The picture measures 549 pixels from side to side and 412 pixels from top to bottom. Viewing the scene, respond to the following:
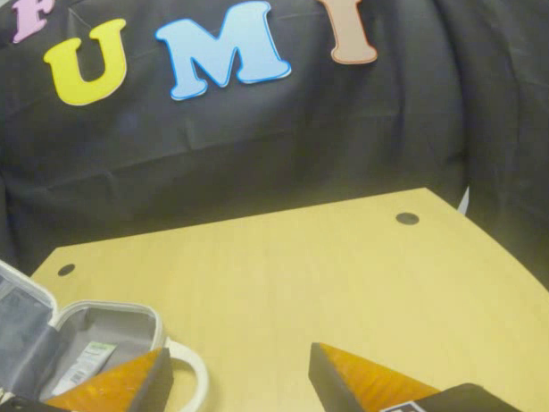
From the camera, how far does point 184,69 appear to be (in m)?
0.754

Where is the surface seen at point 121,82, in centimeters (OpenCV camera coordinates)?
(-47.7, -47.4, 75.1)

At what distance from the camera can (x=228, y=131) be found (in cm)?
82.6

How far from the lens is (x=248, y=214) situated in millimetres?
917

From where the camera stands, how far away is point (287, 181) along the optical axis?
34.87 inches

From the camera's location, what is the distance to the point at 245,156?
853 mm

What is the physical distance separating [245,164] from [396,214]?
18.46 inches

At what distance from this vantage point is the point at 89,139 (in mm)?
799

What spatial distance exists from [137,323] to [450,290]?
545 millimetres

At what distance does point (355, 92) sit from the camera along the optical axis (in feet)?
2.596

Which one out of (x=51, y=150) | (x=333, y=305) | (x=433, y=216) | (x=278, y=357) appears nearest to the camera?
(x=278, y=357)

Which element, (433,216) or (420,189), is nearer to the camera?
(433,216)

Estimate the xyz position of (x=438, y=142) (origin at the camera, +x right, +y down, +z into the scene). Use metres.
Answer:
(0.567, -0.253, 0.836)

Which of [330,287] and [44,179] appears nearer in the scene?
[330,287]

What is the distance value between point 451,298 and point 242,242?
47.7 cm

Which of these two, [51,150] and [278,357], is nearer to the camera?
[278,357]

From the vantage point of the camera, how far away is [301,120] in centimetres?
82.1

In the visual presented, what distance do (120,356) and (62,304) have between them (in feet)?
0.917

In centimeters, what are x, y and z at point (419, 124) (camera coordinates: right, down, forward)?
(48.2, -30.8, 81.7)

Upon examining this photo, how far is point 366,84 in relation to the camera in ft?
2.561

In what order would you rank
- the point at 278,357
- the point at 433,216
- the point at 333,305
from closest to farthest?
the point at 278,357 → the point at 333,305 → the point at 433,216

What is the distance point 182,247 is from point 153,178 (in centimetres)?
33.0

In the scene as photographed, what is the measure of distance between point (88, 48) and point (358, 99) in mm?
927
